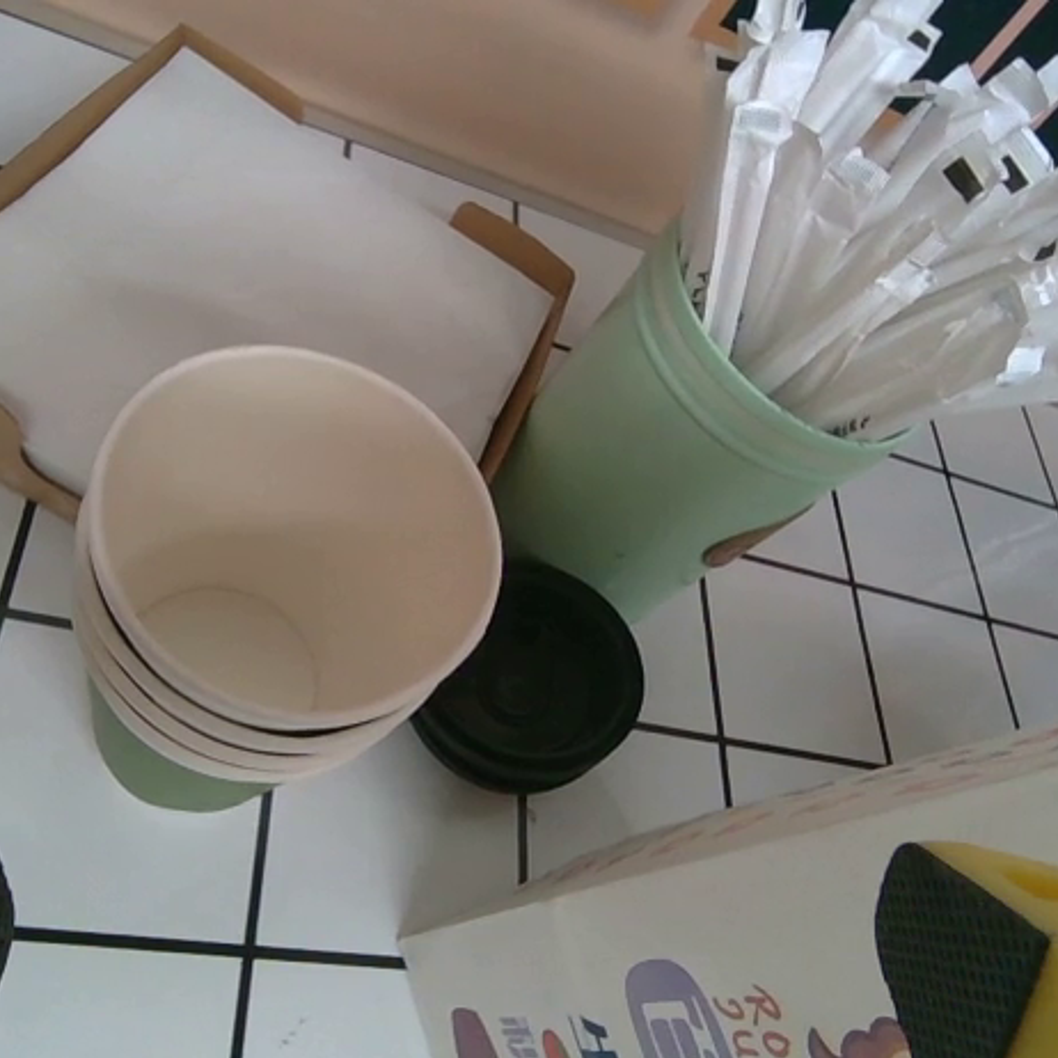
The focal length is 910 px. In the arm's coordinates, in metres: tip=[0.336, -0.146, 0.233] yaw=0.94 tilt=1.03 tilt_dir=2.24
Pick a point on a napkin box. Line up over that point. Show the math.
Napkin box: at (230, 230)
Spot straight below the gripper: (139, 1000)
Gap right in the picture ≈ -0.015 m, ignoring height (the point only appears right of the landing spot because of the viewpoint)
Gap up in the picture ≈ 0.276 m
Picture right, in the arm's axes = (cos(yaw), sin(yaw)) = (cos(0.94), sin(0.94)) = (0.590, 0.808)
Picture up, in the arm's axes = (-sin(yaw), cos(yaw)) = (-0.808, 0.590)
Move = gap right * picture right + gap up * picture up = -0.015 * (0.590, 0.808) + 0.276 * (-0.808, 0.590) = (-0.232, 0.151) m
Goal = tip + move = (0.336, -0.146) + (-0.232, 0.151) = (0.104, 0.005) m
Length of the move = sqrt((-0.232)^2 + 0.151^2) = 0.277 m
Lined up before the move (within 0.02 m)? 0.277 >= 0.02, so no
